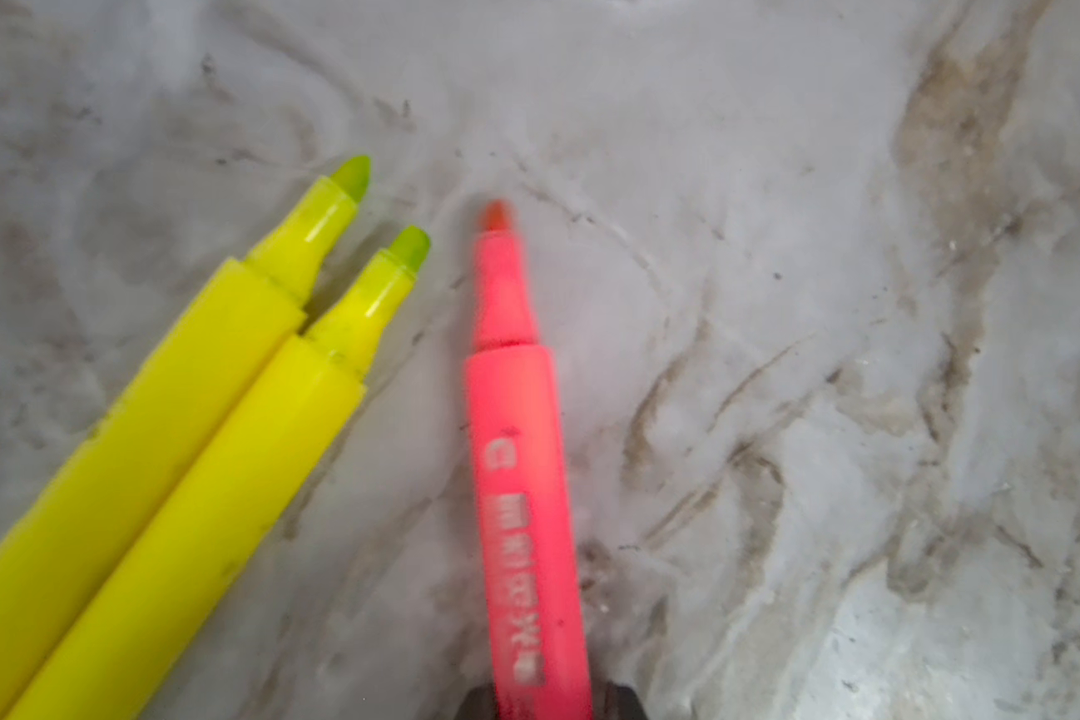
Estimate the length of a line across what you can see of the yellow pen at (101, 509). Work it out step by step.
Actual size ~ 1.5 cm
Endpoints: (57, 474), (136, 538)
Size in the image = sqrt((136 - 57)**2 + (538 - 474)**2) = 102 px
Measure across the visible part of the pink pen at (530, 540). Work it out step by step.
Actual size ~ 1.4 cm
Endpoints: (483, 545), (571, 537)
Size in the image = sqrt((571 - 483)**2 + (545 - 537)**2) = 88 px
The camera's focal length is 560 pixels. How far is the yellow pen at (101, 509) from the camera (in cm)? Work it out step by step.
Distance from the camera = focal length * actual size / size in the image = 560 * 1.5 / 102 = 8.2 cm
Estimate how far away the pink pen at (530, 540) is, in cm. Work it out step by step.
Distance from the camera = focal length * actual size / size in the image = 560 * 1.4 / 88 = 8.9 cm
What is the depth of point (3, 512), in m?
0.097
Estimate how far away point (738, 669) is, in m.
0.101
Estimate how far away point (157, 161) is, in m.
0.104
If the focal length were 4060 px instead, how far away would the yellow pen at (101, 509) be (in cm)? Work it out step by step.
Distance from the camera = focal length * actual size / size in the image = 4060 * 1.5 / 102 = 59.7 cm
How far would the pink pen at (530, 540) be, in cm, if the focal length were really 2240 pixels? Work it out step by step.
Distance from the camera = focal length * actual size / size in the image = 2240 * 1.4 / 88 = 35.6 cm
